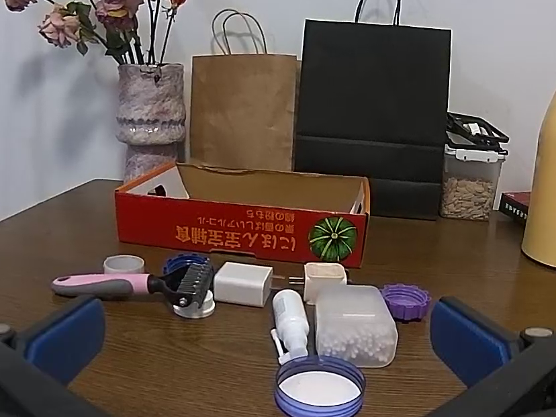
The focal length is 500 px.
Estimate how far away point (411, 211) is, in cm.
82.6
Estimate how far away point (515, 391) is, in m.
0.066
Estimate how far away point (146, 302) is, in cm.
48.5
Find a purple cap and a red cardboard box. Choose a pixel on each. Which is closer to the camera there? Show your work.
Purple cap: pixel (407, 301), depth ≈ 47.1 cm
Red cardboard box: pixel (262, 213), depth ≈ 60.2 cm
Depths: 47.1 < 60.2
Closer: purple cap
